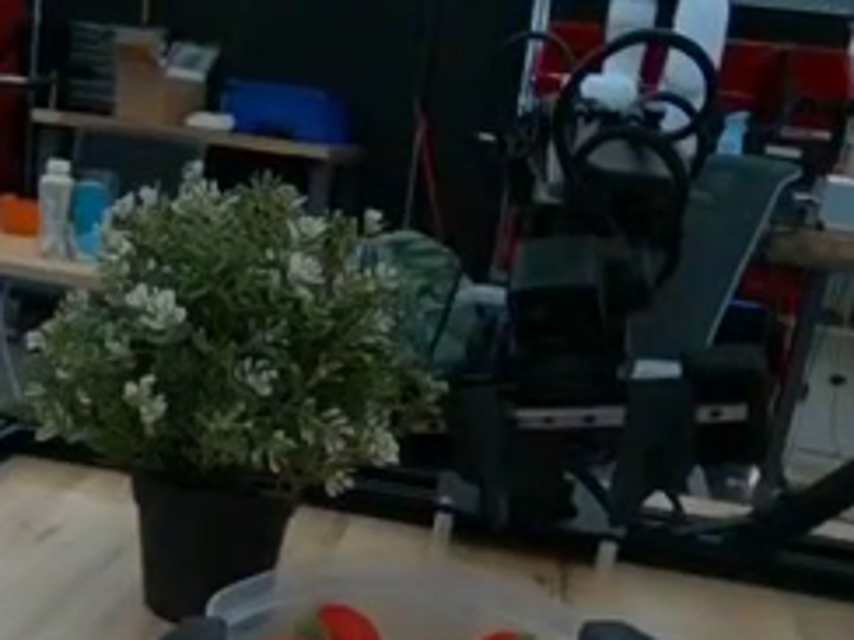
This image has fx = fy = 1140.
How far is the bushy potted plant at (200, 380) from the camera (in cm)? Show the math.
Physical size ≈ 16.7 cm
Opposite edges: (93, 447), (391, 263)
Size in the image = √((391 − 93)² + (447 − 263)²) = 350 px
Depth = focal length × physical size / size in the image = 1140 × 16.7 / 350 = 54.4 cm
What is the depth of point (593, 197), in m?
0.590
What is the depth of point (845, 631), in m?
0.681
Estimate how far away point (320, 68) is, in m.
4.538
